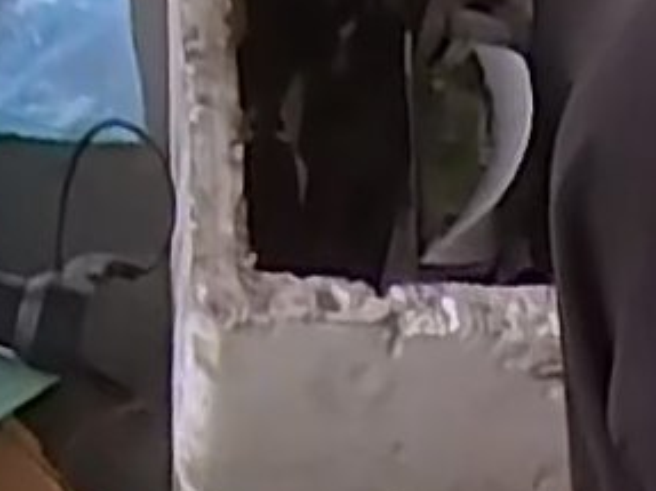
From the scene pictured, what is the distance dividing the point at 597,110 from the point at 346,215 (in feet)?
1.493

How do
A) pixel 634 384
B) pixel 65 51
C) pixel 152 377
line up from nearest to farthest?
pixel 634 384 → pixel 152 377 → pixel 65 51

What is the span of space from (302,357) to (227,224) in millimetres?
59

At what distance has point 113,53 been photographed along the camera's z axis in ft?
2.686

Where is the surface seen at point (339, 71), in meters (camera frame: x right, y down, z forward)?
(0.006, -0.093, 0.833)

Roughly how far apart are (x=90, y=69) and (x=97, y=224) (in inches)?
3.22

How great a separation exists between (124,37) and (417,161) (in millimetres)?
174

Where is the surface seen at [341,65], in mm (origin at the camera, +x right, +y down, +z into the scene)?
(7, -96, 832)

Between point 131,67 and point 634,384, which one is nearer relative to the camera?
point 634,384

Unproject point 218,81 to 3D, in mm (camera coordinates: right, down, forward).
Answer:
(-46, -69, 653)

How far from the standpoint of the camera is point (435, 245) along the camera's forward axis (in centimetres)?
72.3

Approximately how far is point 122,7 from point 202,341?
0.282 m

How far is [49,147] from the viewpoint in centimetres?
80.8

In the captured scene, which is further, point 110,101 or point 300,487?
point 110,101

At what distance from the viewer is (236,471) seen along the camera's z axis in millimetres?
637

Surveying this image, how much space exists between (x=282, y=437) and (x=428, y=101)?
216 millimetres

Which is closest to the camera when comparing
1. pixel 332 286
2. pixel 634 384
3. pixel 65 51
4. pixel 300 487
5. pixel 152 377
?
pixel 634 384

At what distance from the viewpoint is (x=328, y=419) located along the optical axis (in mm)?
611

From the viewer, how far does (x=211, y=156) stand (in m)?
0.626

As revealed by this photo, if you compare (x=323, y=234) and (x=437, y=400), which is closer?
(x=437, y=400)

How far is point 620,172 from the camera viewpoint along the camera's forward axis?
29.7 centimetres

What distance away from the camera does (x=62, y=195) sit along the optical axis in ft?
2.498

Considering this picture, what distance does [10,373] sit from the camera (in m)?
0.675
